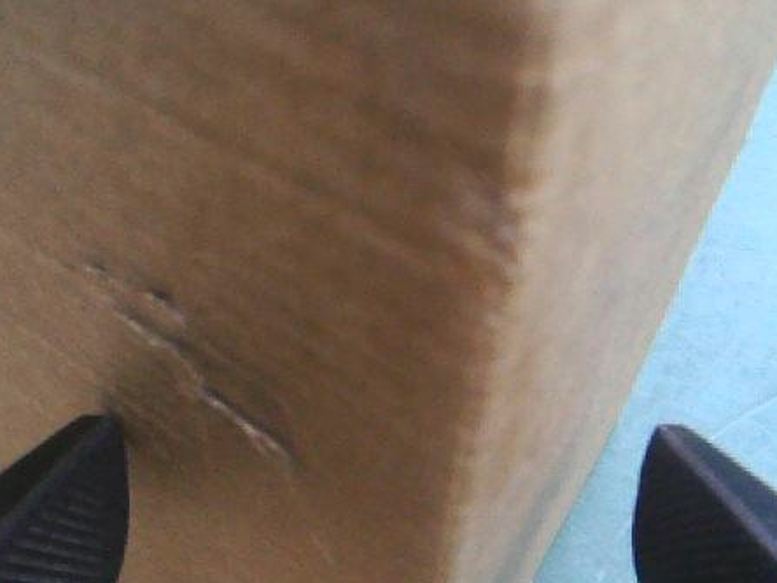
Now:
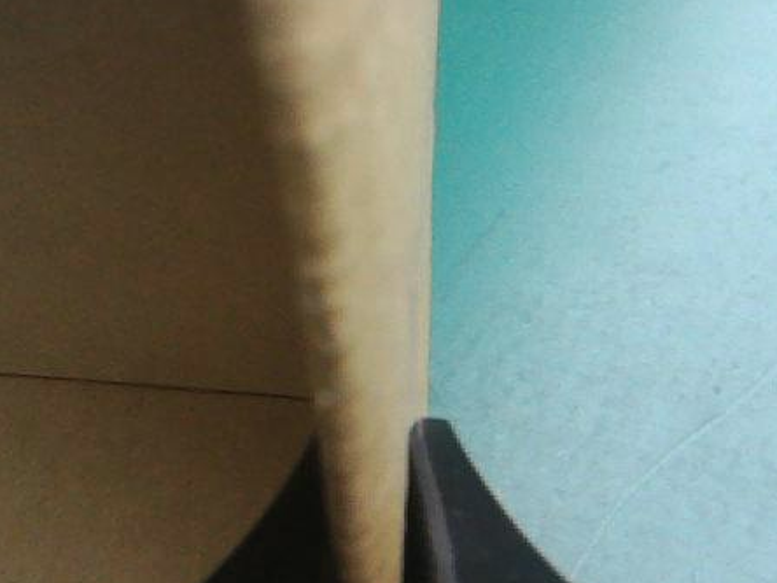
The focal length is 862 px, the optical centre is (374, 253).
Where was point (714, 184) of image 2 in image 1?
out of view
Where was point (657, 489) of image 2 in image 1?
hidden
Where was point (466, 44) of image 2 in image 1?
out of view
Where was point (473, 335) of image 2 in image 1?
hidden
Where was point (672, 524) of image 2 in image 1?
hidden
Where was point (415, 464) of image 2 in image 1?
on the gripper
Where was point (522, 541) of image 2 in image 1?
on the gripper
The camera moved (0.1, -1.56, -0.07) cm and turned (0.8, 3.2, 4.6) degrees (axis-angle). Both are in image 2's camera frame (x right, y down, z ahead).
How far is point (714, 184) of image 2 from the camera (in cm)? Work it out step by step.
In image 1: out of view, so can't triangulate
Depth ≈ 27.8 cm
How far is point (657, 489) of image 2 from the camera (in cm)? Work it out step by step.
In image 1: hidden, so can't triangulate
Depth ≈ 22.6 cm
